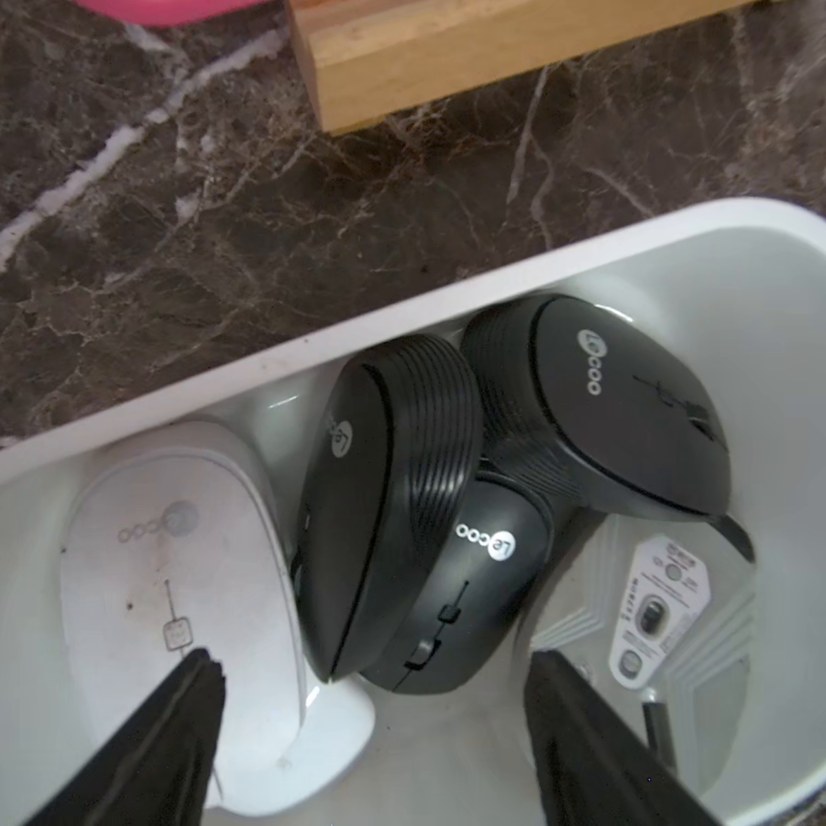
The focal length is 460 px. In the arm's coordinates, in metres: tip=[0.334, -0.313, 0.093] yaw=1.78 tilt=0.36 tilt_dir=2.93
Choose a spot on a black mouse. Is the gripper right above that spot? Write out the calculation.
Black mouse: pixel (460, 617)
Going straight down, the gripper lands at: (362, 612)
Error right in the picture ≈ 0.036 m
Error up in the picture ≈ -0.020 m
Picture right, in the arm's axes = (cos(yaw), sin(yaw)) = (cos(1.78), sin(1.78)) = (-0.208, 0.978)
Picture up, in the arm's axes = (-sin(yaw), cos(yaw)) = (-0.978, -0.208)
Move = error right × picture right + error up × picture up = 0.036 × (-0.208, 0.978) + (-0.020) × (-0.978, -0.208) = (0.012, 0.039) m
New position = tip + move = (0.334, -0.313) + (0.012, 0.039) = (0.346, -0.274) m
Distance to move = √(0.012² + 0.039²) = 0.041 m
Lined up (within 0.02 m)? 0.041 ≥ 0.02, so no
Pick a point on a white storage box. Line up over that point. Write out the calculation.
White storage box: pixel (745, 282)
Going straight down, the gripper lands at: (362, 612)
Error right in the picture ≈ 0.101 m
Error up in the picture ≈ 0.078 m
Picture right, in the arm's axes = (cos(yaw), sin(yaw)) = (cos(1.78), sin(1.78)) = (-0.208, 0.978)
Picture up, in the arm's axes = (-sin(yaw), cos(yaw)) = (-0.978, -0.208)
Move = error right × picture right + error up × picture up = 0.101 × (-0.208, 0.978) + 0.078 × (-0.978, -0.208) = (-0.097, 0.083) m
New position = tip + move = (0.334, -0.313) + (-0.097, 0.083) = (0.237, -0.230) m
Distance to move = √((-0.097)² + 0.083²) = 0.128 m
Lined up before the move (within 0.02 m)? 0.128 ≥ 0.02, so no
